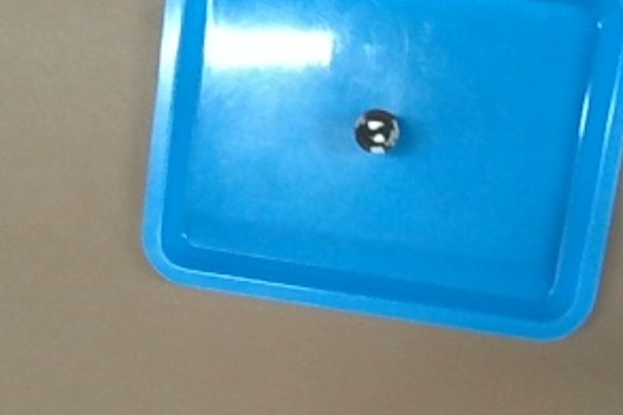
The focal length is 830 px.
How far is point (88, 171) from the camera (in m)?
0.63
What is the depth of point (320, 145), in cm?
61.6
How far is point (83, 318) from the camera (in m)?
0.65
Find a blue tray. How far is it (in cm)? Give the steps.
Pixel: (500, 58)
Opposite edges: (158, 92), (619, 161)
Apparent size = √((619 − 158)² + (161 − 92)²) = 466 px
True size ≈ 33.2 cm
Depth = focal length × true size / apparent size = 830 × 33.2 / 466 = 59.1 cm
